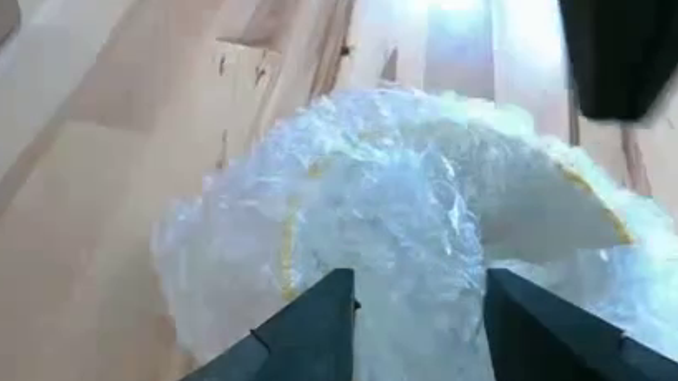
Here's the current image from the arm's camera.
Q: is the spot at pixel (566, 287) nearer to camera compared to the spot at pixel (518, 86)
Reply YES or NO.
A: YES.
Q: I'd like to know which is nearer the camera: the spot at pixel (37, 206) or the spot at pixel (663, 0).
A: The spot at pixel (663, 0).
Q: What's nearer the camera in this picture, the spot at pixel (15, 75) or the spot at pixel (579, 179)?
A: The spot at pixel (579, 179).
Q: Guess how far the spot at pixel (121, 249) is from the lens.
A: 22.4 centimeters.
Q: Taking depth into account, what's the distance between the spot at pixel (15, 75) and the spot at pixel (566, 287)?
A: 27.4 centimeters.
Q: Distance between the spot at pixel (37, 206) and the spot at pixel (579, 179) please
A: 21.2 centimeters.
